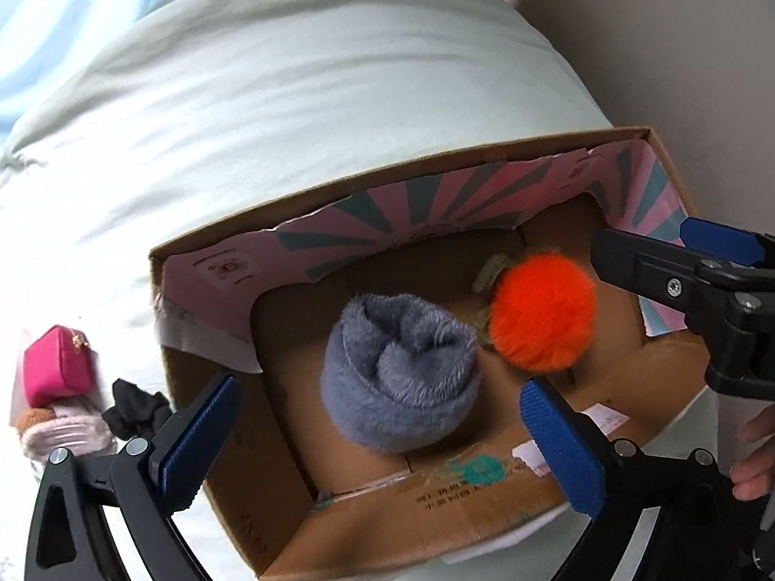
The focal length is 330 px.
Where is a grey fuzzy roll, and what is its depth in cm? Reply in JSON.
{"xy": [399, 374], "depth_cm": 13.7}
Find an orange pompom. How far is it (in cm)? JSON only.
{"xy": [541, 312], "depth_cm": 15.7}
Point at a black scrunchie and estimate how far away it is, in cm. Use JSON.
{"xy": [133, 409], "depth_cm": 17.2}
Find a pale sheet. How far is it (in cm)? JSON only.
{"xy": [275, 89], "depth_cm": 24.1}
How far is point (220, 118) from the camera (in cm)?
23.5
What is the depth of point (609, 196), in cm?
19.8
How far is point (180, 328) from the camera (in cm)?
12.6
